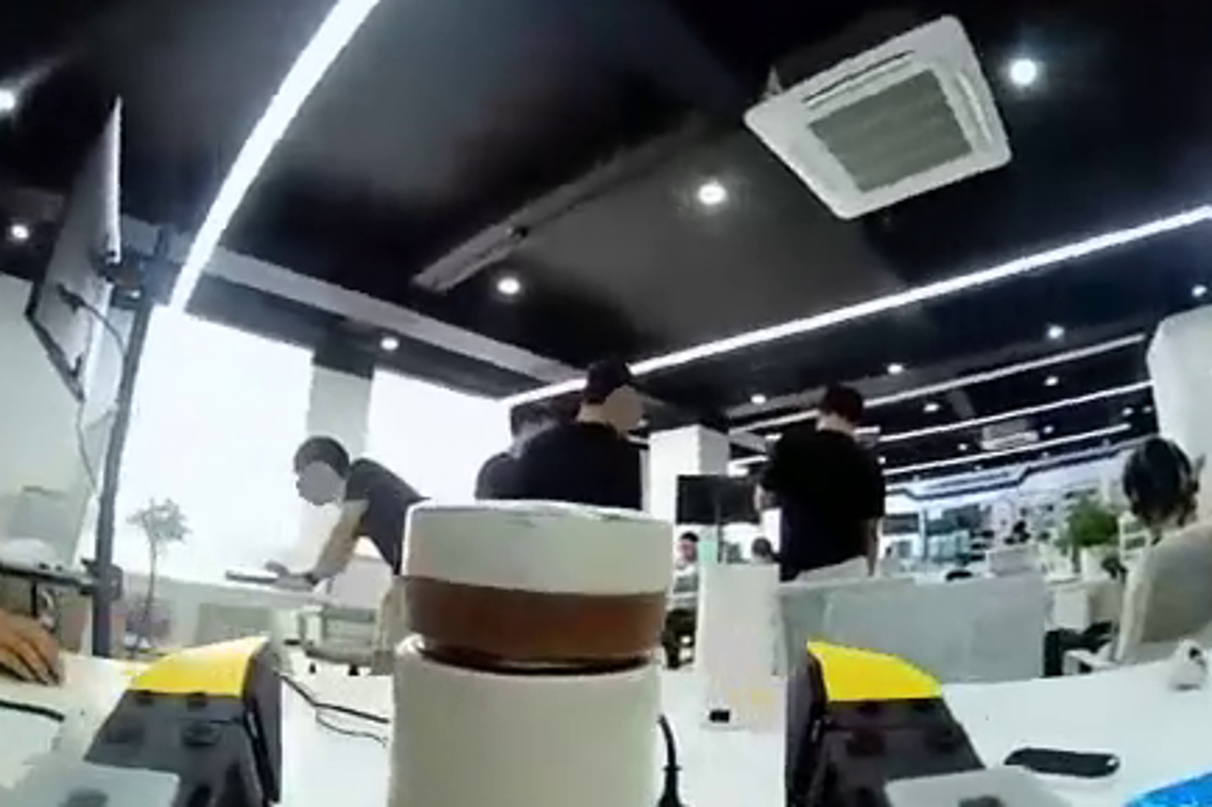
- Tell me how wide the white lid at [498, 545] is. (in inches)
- My estimate is 0.7 in.
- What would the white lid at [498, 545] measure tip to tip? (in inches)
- 2.2 in, roughly.
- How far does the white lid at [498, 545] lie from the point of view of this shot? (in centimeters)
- Estimated at 10.9 cm.
